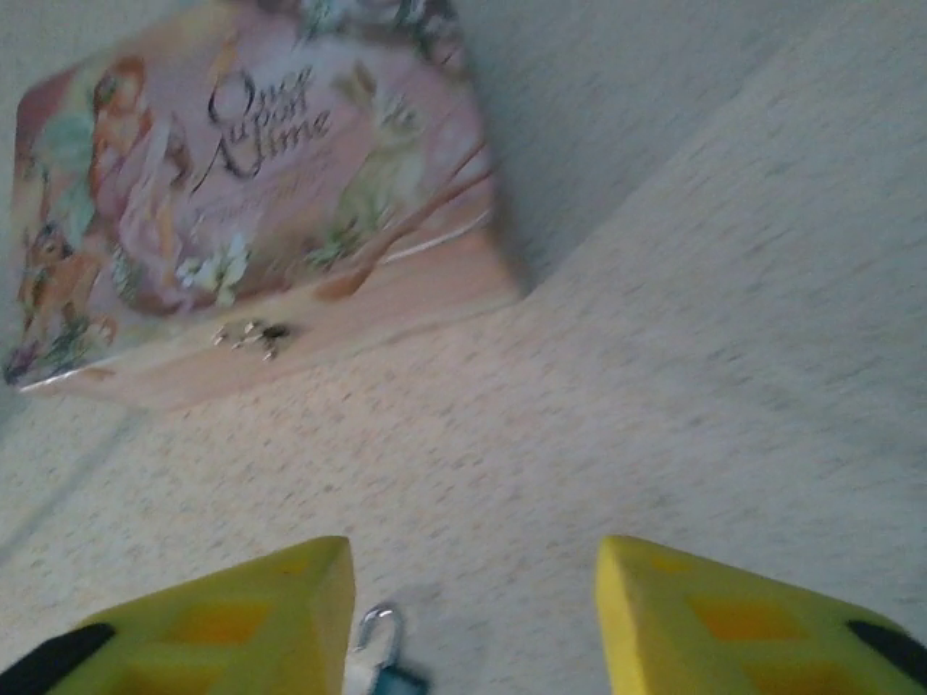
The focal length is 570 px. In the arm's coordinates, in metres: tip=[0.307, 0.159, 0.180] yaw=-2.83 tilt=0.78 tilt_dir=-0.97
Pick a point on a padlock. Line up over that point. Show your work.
Padlock: pixel (387, 665)
Spot straight below the gripper: (577, 531)
Error right in the picture ≈ -0.090 m
Error up in the picture ≈ -0.059 m
Picture right, in the arm's axes = (cos(yaw), sin(yaw)) = (cos(-2.83), sin(-2.83)) = (-0.952, -0.307)
Picture up, in the arm's axes = (-sin(yaw), cos(yaw)) = (0.307, -0.952)
Move = error right × picture right + error up × picture up = -0.090 × (-0.952, -0.307) + (-0.059) × (0.307, -0.952) = (0.068, 0.084) m
Target = tip + move = (0.307, 0.159) + (0.068, 0.084) = (0.375, 0.243) m
Length of the move = √(0.068² + 0.084²) = 0.108 m
Lined up before moving (within 0.02 m)? 0.108 ≥ 0.02, so no
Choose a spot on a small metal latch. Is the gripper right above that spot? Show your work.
Small metal latch: pixel (254, 338)
Spot straight below the gripper: (577, 531)
Error right in the picture ≈ -0.130 m
Error up in the picture ≈ 0.083 m
Picture right, in the arm's axes = (cos(yaw), sin(yaw)) = (cos(-2.83), sin(-2.83)) = (-0.952, -0.307)
Picture up, in the arm's axes = (-sin(yaw), cos(yaw)) = (0.307, -0.952)
Move = error right × picture right + error up × picture up = -0.130 × (-0.952, -0.307) + 0.083 × (0.307, -0.952) = (0.149, -0.039) m
Target = tip + move = (0.307, 0.159) + (0.149, -0.039) = (0.456, 0.120) m
Length of the move = √(0.149² + (-0.039)²) = 0.154 m
Lined up (within 0.02 m)? 0.154 ≥ 0.02, so no
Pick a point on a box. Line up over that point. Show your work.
Box: pixel (248, 190)
Spot straight below the gripper: (577, 531)
Error right in the picture ≈ -0.124 m
Error up in the picture ≈ 0.143 m
Picture right, in the arm's axes = (cos(yaw), sin(yaw)) = (cos(-2.83), sin(-2.83)) = (-0.952, -0.307)
Picture up, in the arm's axes = (-sin(yaw), cos(yaw)) = (0.307, -0.952)
Move = error right × picture right + error up × picture up = -0.124 × (-0.952, -0.307) + 0.143 × (0.307, -0.952) = (0.162, -0.098) m
Target = tip + move = (0.307, 0.159) + (0.162, -0.098) = (0.469, 0.061) m
Length of the move = √(0.162² + (-0.098)²) = 0.189 m
Lined up before moving (within 0.02 m)? 0.189 ≥ 0.02, so no
